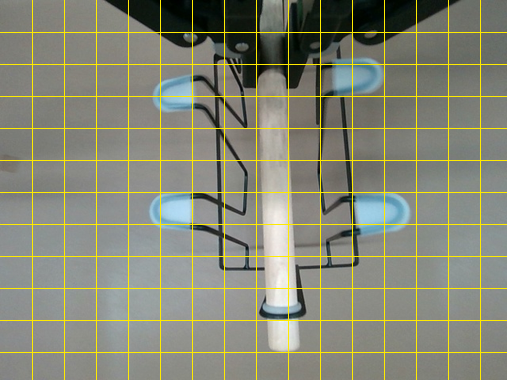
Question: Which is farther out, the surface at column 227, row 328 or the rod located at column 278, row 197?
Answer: The surface at column 227, row 328.

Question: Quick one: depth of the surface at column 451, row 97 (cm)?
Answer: Roughly 39.9 centimeters.

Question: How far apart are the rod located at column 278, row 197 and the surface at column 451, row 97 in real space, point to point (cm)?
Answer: Roughly 38.5 centimeters.

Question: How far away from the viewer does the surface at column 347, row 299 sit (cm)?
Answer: Roughly 38.2 centimeters.

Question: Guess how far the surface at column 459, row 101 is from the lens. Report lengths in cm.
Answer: Roughly 39.8 centimeters.

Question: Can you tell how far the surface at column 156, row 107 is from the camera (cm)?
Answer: Roughly 43.1 centimeters.

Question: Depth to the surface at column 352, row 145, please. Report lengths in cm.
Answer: Roughly 40.3 centimeters.

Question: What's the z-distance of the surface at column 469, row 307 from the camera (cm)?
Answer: Roughly 36.9 centimeters.

